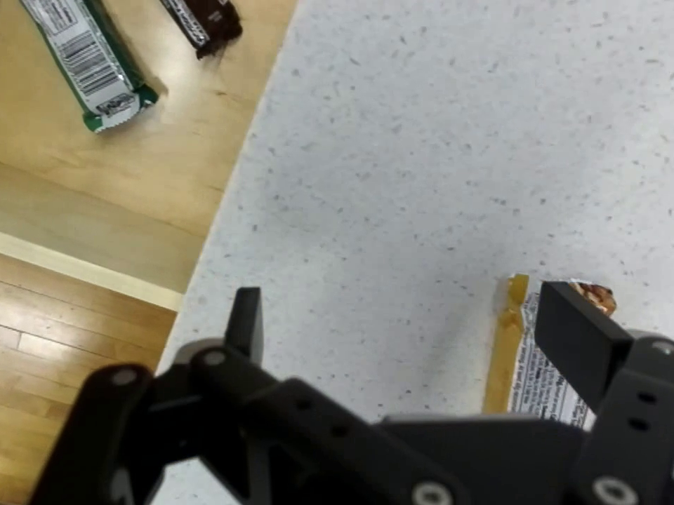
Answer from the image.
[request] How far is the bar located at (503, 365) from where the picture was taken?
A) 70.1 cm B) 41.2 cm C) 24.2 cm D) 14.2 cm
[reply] C
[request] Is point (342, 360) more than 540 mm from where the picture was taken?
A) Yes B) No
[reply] B
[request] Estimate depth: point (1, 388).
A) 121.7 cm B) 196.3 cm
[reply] A
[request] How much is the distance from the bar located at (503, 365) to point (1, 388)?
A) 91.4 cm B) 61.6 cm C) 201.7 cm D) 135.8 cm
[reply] D
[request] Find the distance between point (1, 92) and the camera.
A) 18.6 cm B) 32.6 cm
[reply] B
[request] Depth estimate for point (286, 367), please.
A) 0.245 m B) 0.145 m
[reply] A
